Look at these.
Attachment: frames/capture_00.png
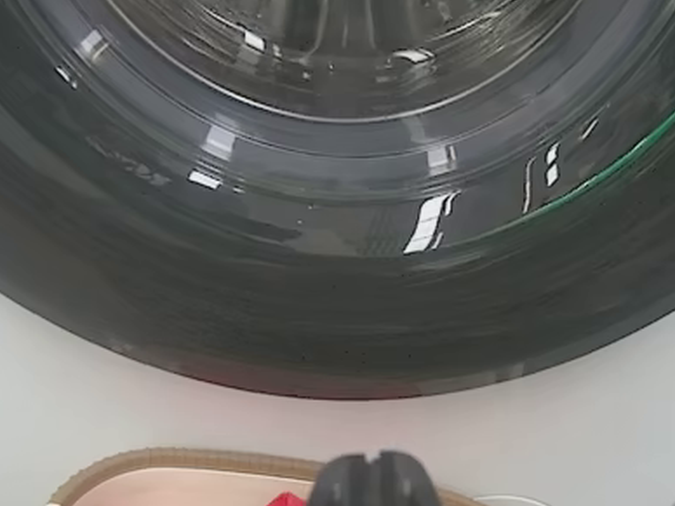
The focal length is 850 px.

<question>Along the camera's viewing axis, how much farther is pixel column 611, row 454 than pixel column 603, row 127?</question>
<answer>125 mm</answer>
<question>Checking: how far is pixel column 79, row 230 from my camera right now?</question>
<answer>419 mm</answer>
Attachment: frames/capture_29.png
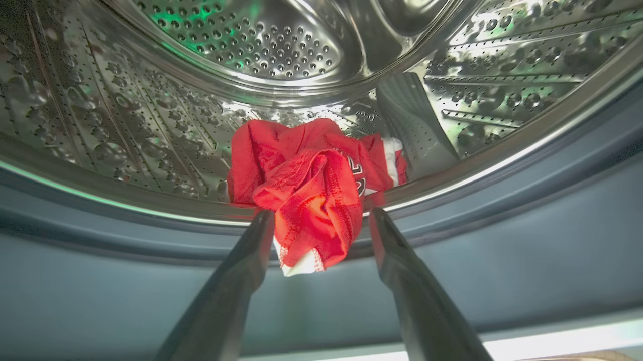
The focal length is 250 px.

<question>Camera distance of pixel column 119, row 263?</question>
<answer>158 mm</answer>
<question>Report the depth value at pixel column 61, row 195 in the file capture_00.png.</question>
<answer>413 mm</answer>
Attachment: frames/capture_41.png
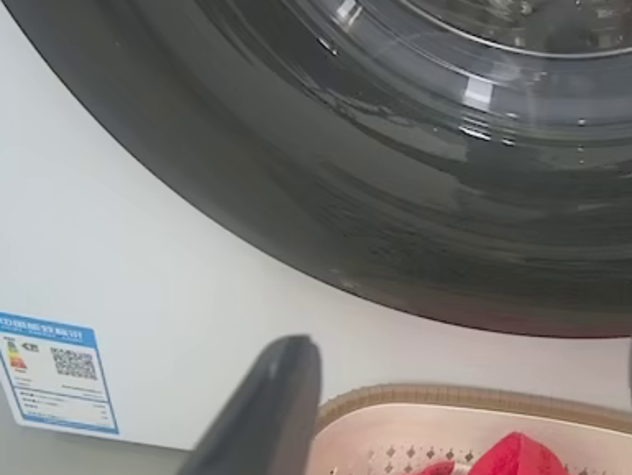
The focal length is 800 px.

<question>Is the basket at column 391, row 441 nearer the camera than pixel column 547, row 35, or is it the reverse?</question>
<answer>Pixel column 547, row 35</answer>
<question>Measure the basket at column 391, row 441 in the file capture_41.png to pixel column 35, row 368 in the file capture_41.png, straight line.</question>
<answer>257 mm</answer>
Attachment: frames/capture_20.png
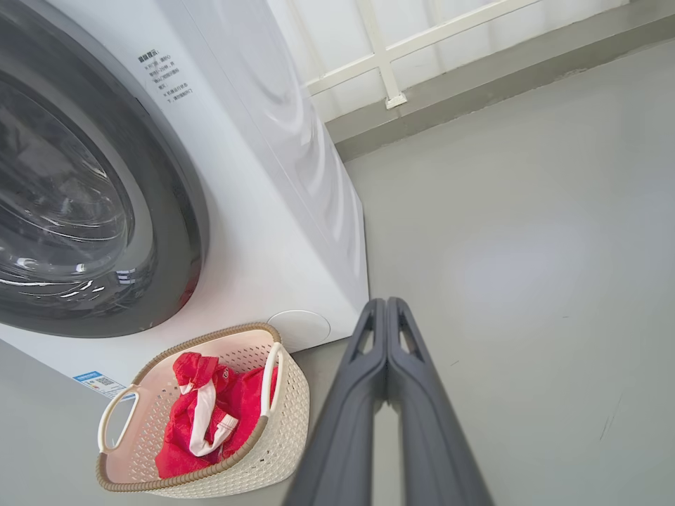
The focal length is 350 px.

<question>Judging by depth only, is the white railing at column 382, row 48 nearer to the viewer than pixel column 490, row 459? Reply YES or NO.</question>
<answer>NO</answer>
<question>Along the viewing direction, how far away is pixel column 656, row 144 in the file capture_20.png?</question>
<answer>726 mm</answer>
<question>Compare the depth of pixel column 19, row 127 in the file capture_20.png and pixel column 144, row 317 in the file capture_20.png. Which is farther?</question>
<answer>Pixel column 144, row 317 in the file capture_20.png</answer>
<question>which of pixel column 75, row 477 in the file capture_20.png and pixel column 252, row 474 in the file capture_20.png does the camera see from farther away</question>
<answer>Pixel column 75, row 477 in the file capture_20.png</answer>
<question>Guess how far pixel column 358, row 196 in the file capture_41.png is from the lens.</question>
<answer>395 mm</answer>
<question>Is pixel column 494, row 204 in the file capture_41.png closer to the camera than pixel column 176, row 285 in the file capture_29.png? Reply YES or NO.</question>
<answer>NO</answer>
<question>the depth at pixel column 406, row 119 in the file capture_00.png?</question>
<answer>454 mm</answer>
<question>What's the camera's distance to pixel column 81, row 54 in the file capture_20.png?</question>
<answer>345 mm</answer>
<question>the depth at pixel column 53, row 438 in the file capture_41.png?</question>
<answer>664 mm</answer>
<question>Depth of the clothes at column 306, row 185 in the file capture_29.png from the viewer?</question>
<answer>137 mm</answer>
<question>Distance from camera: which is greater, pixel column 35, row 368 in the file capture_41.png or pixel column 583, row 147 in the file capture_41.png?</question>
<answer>Pixel column 35, row 368 in the file capture_41.png</answer>
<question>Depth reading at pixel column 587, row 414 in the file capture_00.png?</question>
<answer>521 mm</answer>
